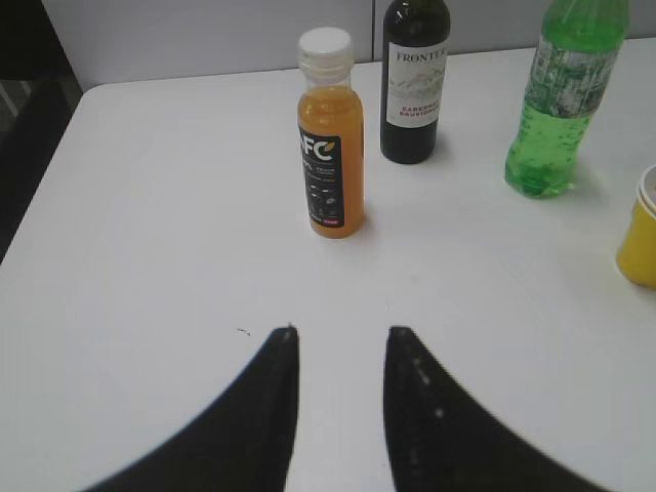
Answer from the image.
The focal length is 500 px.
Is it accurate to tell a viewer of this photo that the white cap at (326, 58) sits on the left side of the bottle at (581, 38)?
yes

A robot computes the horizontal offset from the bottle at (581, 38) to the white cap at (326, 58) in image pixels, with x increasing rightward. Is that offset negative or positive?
negative

